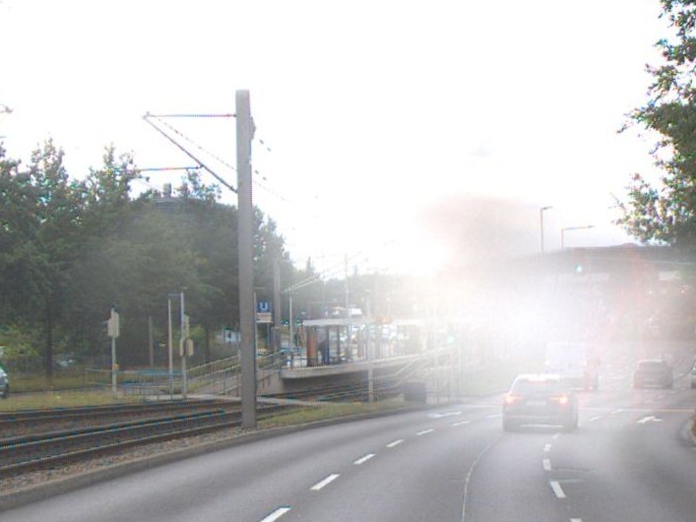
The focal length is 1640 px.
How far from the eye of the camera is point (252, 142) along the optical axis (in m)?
39.2

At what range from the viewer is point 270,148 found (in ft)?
140

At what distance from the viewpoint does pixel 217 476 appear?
77.2 ft

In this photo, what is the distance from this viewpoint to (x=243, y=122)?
39091 mm

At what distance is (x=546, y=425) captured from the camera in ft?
132

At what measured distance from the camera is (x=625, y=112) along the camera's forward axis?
21.6m

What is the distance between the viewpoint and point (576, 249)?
63.8 m

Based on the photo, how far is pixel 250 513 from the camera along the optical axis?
57.7 ft

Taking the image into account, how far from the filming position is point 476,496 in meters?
20.2
